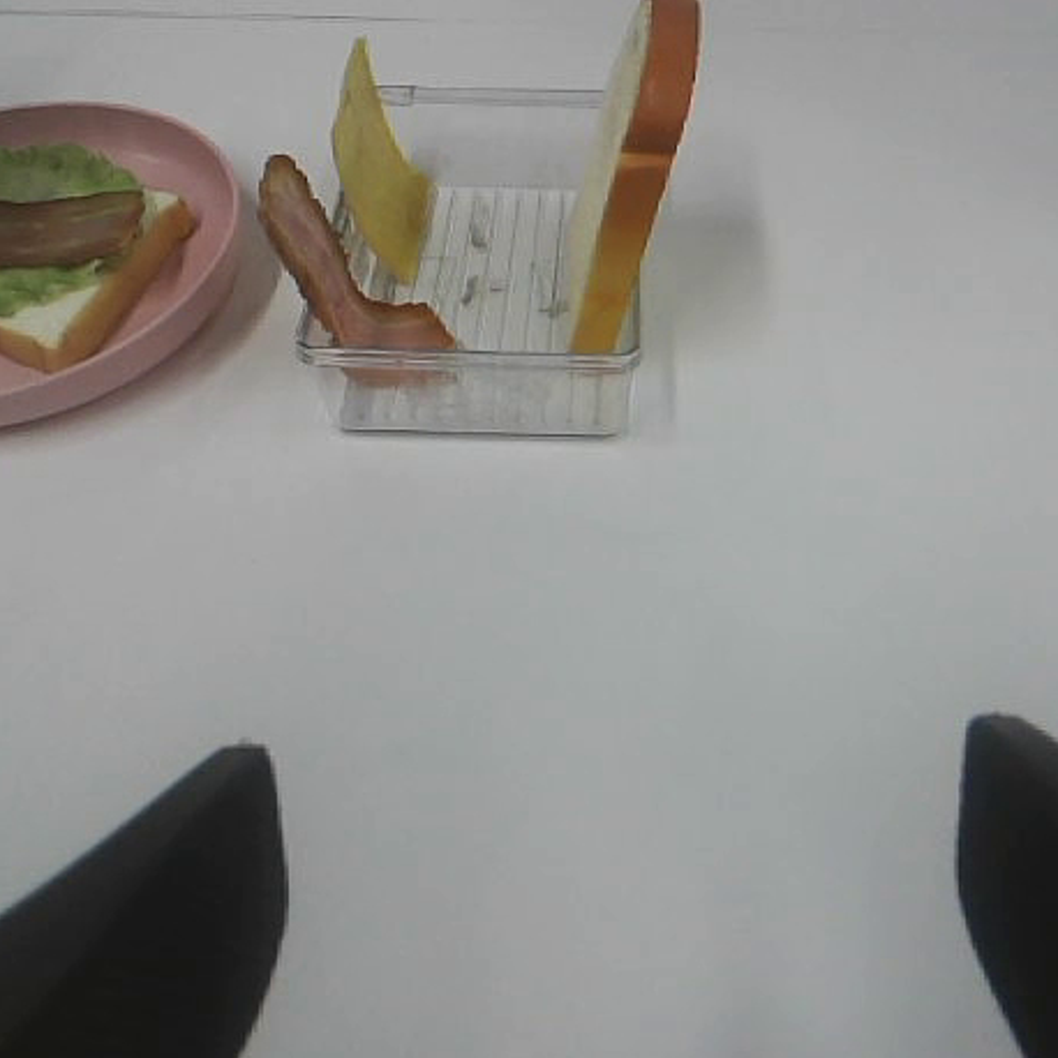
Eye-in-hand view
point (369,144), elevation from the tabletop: 5.0 cm
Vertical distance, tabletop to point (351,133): 6.0 cm
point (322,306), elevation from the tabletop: 5.0 cm
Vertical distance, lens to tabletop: 34.6 cm
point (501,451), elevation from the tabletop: 0.0 cm
